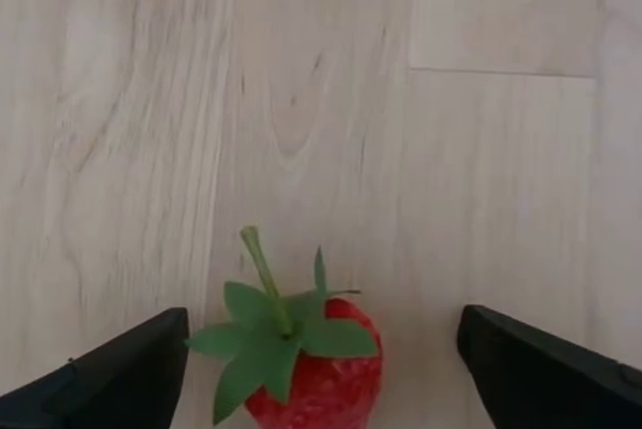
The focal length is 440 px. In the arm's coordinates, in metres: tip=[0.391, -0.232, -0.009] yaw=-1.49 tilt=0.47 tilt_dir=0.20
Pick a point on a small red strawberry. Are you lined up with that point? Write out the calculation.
Small red strawberry: pixel (305, 363)
Spot straight below the gripper: (325, 324)
Error right in the image: about -0.004 m
Error up in the image: about -0.006 m
Image right, in the arm's axes = (cos(yaw), sin(yaw)) = (cos(-1.49), sin(-1.49)) = (0.081, -0.997)
Image up, in the arm's axes = (-sin(yaw), cos(yaw)) = (0.997, 0.081)
Move = error right * image right + error up * image up = -0.004 * (0.081, -0.997) + (-0.006) * (0.997, 0.081) = (-0.006, 0.004) m
Target = tip + move = (0.391, -0.232) + (-0.006, 0.004) = (0.385, -0.228) m
Distance to move = sqrt((-0.006)^2 + 0.004^2) = 0.007 m
Lined up (within 0.02 m)? 0.007 < 0.02, so yes
